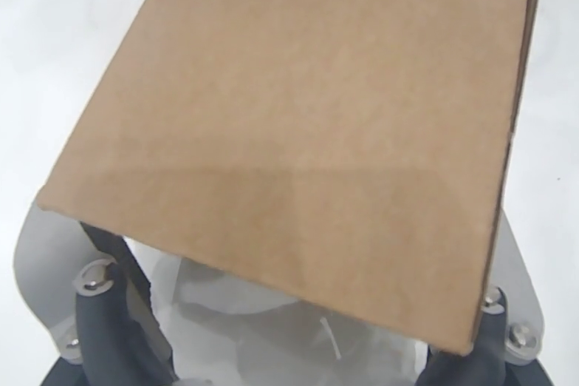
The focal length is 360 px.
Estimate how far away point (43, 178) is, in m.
0.152
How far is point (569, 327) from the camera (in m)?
0.127
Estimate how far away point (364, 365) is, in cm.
12.6
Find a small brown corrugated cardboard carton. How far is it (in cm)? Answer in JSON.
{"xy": [301, 115], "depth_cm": 7.3}
